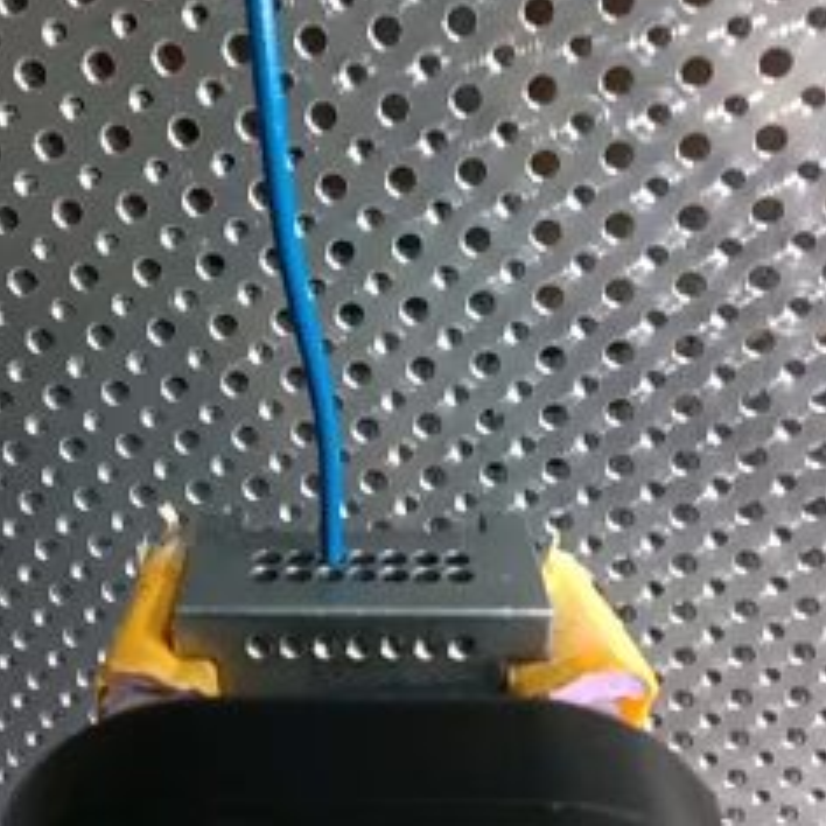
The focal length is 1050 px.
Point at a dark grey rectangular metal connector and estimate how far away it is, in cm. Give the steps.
Position in the image: (411, 621)
Endpoints: (180, 603), (547, 603)
Size in the image = 547 - 180 = 367 px
True size ≈ 4.2 cm
Depth = focal length × true size / size in the image = 1050 × 4.2 / 367 = 12.0 cm
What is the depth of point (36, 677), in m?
0.411
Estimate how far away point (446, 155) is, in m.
0.296
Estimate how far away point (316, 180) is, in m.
0.303
